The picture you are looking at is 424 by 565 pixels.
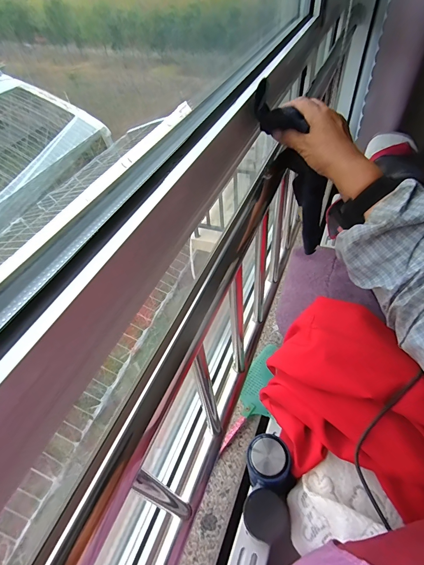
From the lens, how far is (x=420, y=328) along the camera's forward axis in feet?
0.975

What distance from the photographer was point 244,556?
0.529 meters

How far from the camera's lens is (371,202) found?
358 mm

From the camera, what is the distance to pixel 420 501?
39.9 cm

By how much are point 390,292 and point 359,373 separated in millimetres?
163

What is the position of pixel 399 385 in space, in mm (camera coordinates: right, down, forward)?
(250, 137, 411)

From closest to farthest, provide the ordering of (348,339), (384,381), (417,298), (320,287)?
(417,298) < (384,381) < (348,339) < (320,287)

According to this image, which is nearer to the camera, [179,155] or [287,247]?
[179,155]

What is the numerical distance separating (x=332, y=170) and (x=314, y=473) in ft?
1.367

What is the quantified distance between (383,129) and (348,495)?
1174 millimetres

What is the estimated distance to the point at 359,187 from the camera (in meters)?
0.355

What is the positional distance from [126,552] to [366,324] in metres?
0.557

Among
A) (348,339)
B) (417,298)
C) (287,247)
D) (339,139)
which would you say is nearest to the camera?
(417,298)

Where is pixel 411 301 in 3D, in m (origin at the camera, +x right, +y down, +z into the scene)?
(0.195, 0.018, 0.302)

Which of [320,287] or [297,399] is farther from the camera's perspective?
[320,287]

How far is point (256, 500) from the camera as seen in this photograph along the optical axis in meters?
0.433

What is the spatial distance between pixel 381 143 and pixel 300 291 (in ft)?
2.309

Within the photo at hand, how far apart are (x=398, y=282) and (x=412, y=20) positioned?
3.278ft

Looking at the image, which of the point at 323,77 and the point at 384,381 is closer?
the point at 384,381

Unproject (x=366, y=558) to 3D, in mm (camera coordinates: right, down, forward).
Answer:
(123, 219, 246)

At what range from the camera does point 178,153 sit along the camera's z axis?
31.9cm

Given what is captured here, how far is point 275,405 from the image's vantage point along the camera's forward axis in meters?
0.508

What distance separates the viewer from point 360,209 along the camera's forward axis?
0.367 metres
